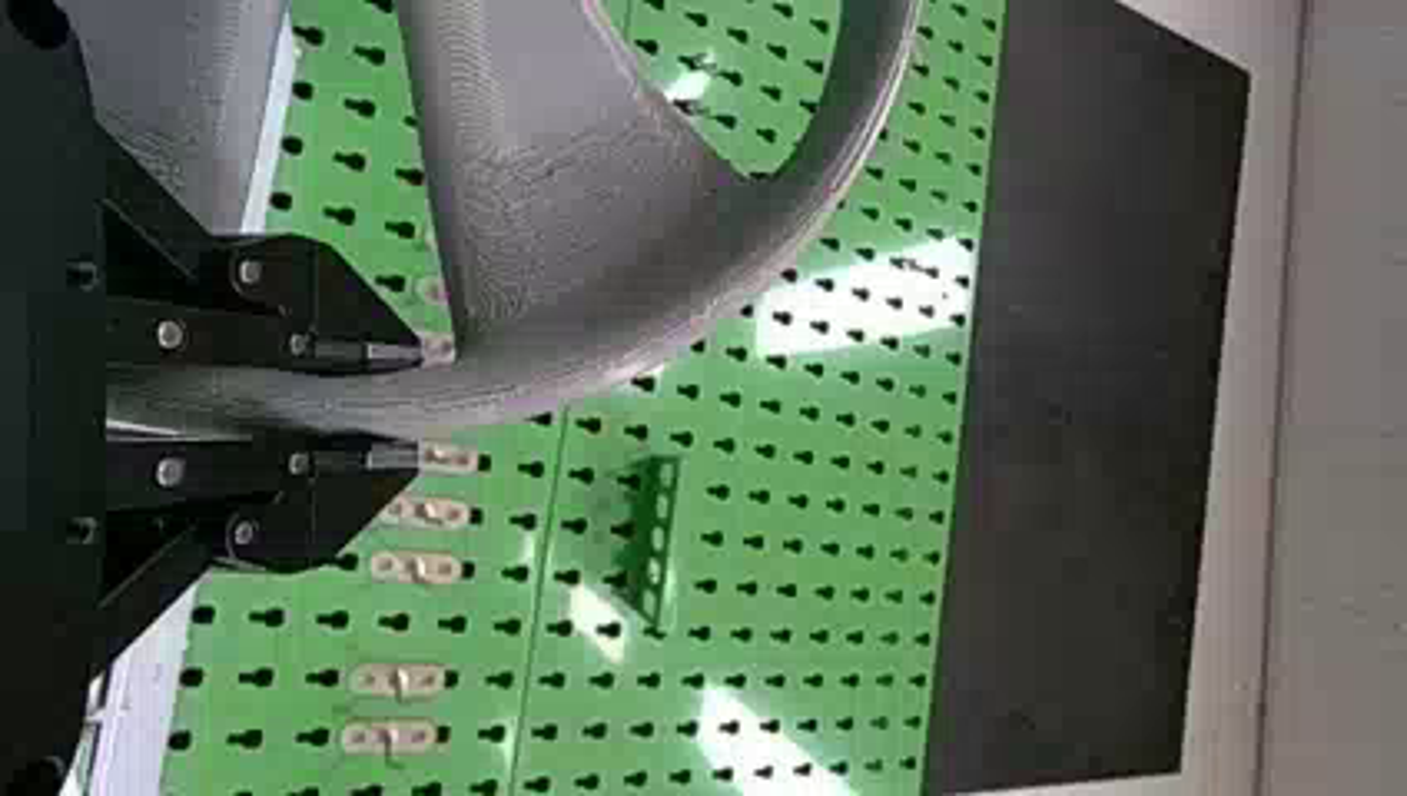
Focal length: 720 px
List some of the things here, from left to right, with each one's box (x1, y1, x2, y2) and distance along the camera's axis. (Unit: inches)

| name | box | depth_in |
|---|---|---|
| green pegboard | [166, 0, 1005, 796] | 30.1 |
| black rectangular panel | [929, 0, 1248, 793] | 41.7 |

